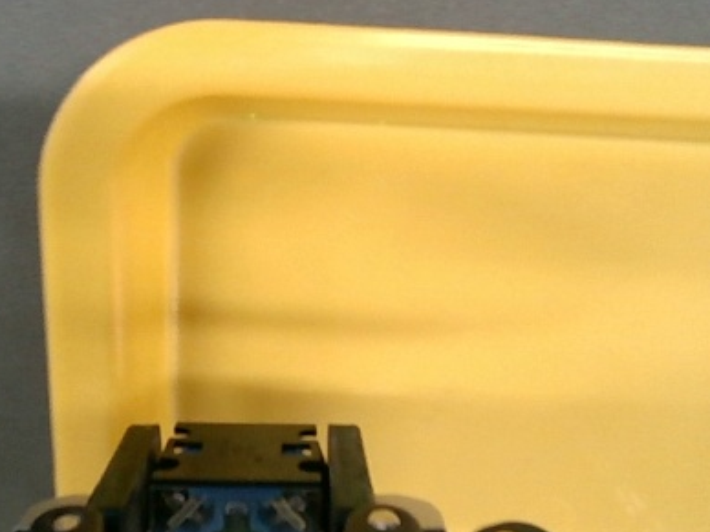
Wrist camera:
Compared to the spot at 57,388, how much farther from the lens is the spot at 699,436 in inches?
Answer: 2.3 inches
Compared to the spot at 70,514, how much farther from the lens is the spot at 696,255 in inches?
Answer: 3.0 inches
Compared to the spot at 646,19, how much farther from the lens is the spot at 432,487 in inches?
Answer: 1.6 inches
